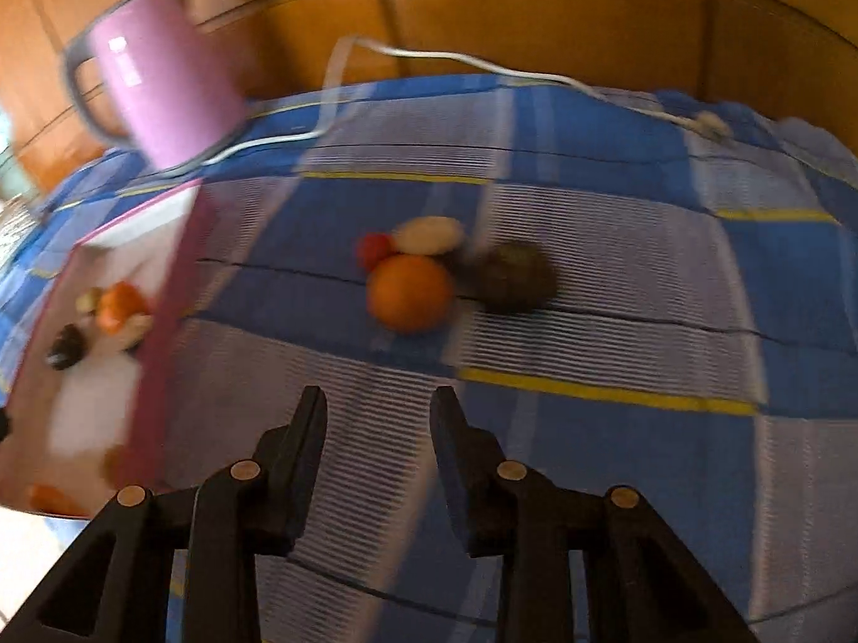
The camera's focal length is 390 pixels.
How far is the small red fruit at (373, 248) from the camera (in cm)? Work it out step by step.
Real size ≈ 2.5 cm
Edges: (358, 260), (391, 236)
Size in pixels = √((391 − 358)² + (260 − 236)²) = 41 px
Depth = focal length × real size ÷ size in pixels = 390 × 2.5 ÷ 41 = 23.8 cm
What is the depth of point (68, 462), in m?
0.187
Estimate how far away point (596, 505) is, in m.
0.061
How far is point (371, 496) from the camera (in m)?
0.151
